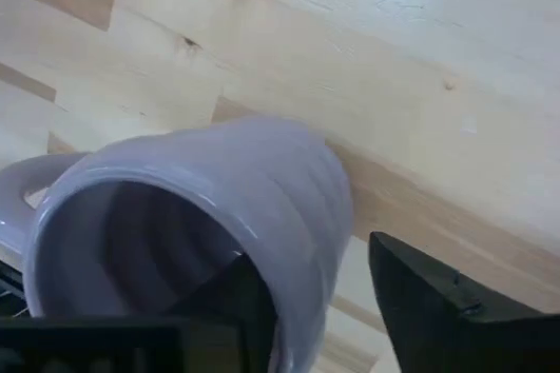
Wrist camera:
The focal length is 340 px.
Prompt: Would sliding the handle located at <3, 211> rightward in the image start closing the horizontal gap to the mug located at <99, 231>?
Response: Yes.

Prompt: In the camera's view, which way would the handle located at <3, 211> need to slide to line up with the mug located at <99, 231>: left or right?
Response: Right.

